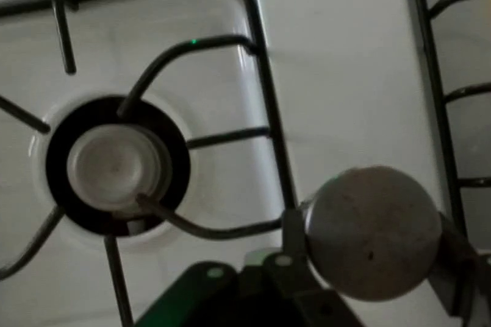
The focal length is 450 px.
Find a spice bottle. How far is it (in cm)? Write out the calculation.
Position in the image: (373, 231)
Endpoints: (338, 174), (409, 291)
Apparent span = sqrt((409 - 338)^2 + (291 - 174)^2) = 137 px
True span: about 4.3 cm
Distance = focal length * true span / apparent span = 450 * 4.3 / 137 = 14.1 cm
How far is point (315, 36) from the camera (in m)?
0.293
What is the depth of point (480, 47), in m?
0.314
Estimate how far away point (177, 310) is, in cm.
10.2
